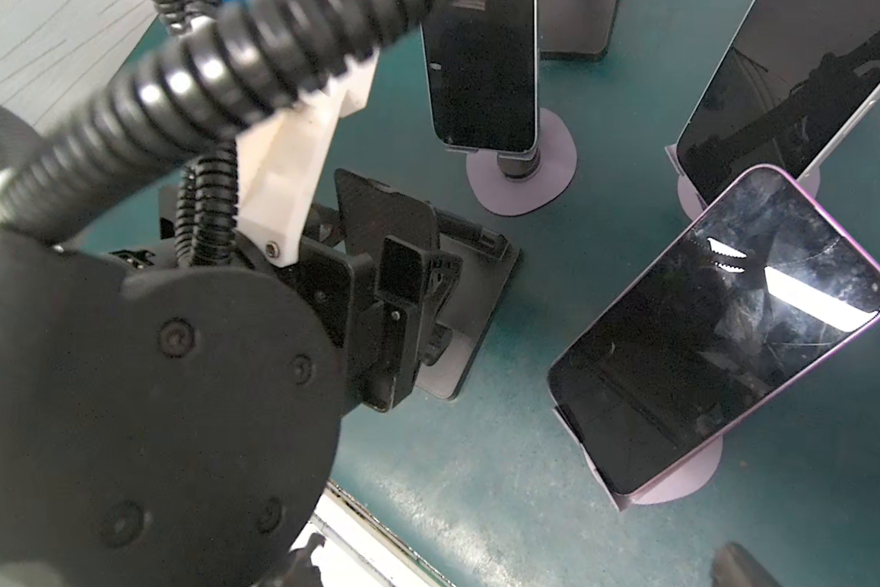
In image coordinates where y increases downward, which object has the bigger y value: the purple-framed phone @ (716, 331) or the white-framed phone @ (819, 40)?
The purple-framed phone
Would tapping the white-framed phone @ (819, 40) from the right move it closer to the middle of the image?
Yes
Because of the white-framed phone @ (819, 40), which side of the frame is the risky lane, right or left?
Right
